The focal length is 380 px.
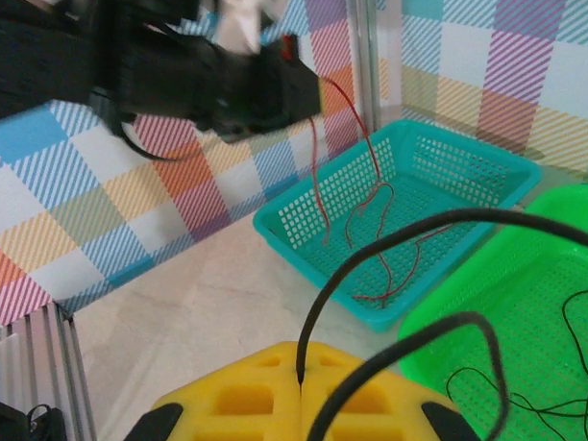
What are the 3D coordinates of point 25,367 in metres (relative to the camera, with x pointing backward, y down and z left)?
(-0.574, 0.225, 0.412)

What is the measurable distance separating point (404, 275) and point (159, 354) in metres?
0.375

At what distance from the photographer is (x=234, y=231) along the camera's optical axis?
0.706 m

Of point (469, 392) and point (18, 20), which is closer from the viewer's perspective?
point (18, 20)

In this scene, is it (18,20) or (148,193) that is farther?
(148,193)

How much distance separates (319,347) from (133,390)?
0.525 meters

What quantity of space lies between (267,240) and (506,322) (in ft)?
1.071

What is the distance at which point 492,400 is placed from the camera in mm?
415

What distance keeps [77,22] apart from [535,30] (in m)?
0.530

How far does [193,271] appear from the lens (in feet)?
2.139

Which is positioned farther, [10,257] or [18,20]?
[10,257]

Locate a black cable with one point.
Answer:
(303,349)

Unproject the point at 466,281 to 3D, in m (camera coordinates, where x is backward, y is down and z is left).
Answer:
(-0.433, 0.071, -0.199)

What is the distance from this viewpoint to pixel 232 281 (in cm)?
62.0

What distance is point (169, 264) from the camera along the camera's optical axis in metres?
0.676

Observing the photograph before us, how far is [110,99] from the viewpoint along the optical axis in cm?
22.8

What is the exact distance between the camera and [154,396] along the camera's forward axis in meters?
0.502

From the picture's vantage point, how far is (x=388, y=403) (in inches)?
2.55
